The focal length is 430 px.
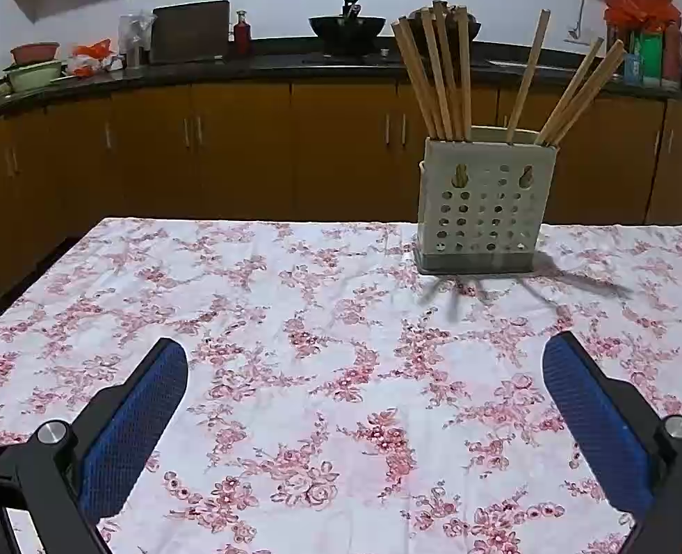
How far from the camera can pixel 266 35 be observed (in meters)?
1.809

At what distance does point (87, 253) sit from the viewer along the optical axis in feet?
1.560

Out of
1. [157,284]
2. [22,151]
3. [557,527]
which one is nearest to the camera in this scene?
[557,527]

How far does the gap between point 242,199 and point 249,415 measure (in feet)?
4.790

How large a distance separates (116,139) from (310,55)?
90.6 cm

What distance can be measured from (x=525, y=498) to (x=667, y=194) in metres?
1.969

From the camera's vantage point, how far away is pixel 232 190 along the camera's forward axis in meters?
1.632

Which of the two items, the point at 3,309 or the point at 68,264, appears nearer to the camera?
the point at 68,264

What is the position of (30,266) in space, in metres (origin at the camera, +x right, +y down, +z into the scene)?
(-1.368, 0.009, 1.529)

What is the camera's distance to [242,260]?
1.547 feet

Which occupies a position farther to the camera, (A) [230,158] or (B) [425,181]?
(A) [230,158]

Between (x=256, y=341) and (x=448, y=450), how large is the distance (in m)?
0.180

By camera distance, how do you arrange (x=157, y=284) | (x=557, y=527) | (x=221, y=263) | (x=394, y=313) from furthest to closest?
(x=221, y=263)
(x=157, y=284)
(x=394, y=313)
(x=557, y=527)

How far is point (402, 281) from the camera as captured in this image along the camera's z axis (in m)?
0.436

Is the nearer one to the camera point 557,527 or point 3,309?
point 557,527

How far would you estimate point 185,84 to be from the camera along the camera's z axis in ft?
4.652

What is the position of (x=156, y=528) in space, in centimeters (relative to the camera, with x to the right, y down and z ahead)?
(-10.7, 15.0, 20.2)

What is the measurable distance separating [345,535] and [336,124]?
145.0 centimetres

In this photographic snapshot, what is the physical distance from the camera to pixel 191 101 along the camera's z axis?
1.452m

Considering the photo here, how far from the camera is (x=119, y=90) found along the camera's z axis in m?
1.434

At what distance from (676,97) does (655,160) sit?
11.98 inches

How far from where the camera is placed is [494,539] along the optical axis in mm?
198

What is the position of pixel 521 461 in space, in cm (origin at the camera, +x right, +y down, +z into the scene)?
(11.4, 12.4, 24.4)
